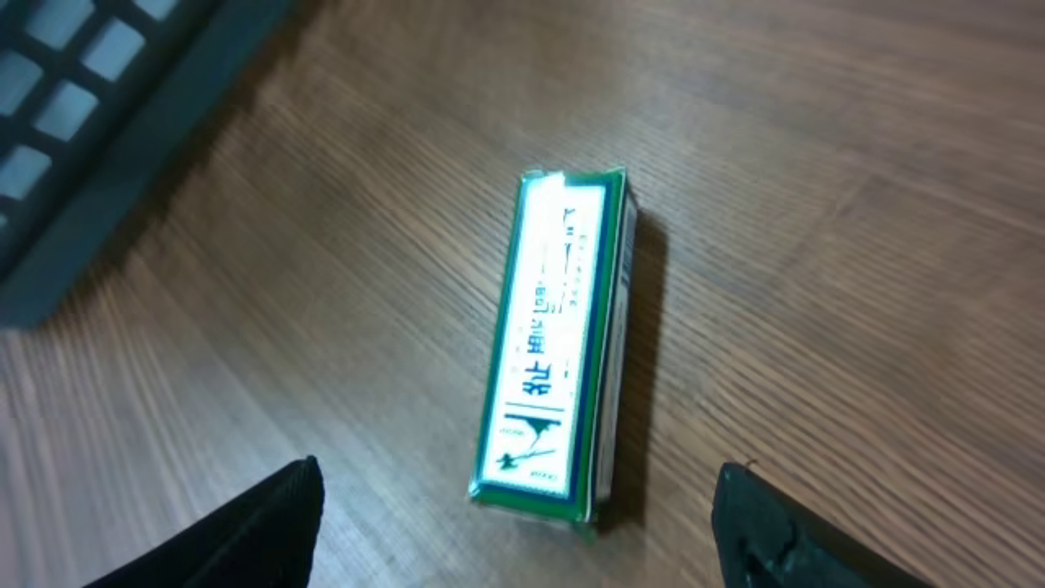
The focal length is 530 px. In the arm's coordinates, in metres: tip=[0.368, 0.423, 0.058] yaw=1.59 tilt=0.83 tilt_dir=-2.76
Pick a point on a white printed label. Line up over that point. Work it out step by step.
White printed label: at (528, 459)
Spot straight below the gripper: (573, 484)
Gap right in the image ≈ -0.011 m
Gap up in the image ≈ 0.006 m
Image right, in the arm's axes = (cos(yaw), sin(yaw)) = (cos(1.59), sin(1.59)) = (-0.019, 1.000)
Image up, in the arm's axes = (-sin(yaw), cos(yaw)) = (-1.000, -0.019)
Move = gap right * image right + gap up * image up = -0.011 * (-0.019, 1.000) + 0.006 * (-1.000, -0.019) = (-0.006, -0.011) m
Target = tip + move = (0.368, 0.423) + (-0.006, -0.011) = (0.362, 0.412) m
Distance to move = sqrt((-0.006)^2 + (-0.011)^2) = 0.013 m
Lined up before the move (within 0.02 m)? 0.013 < 0.02, so yes
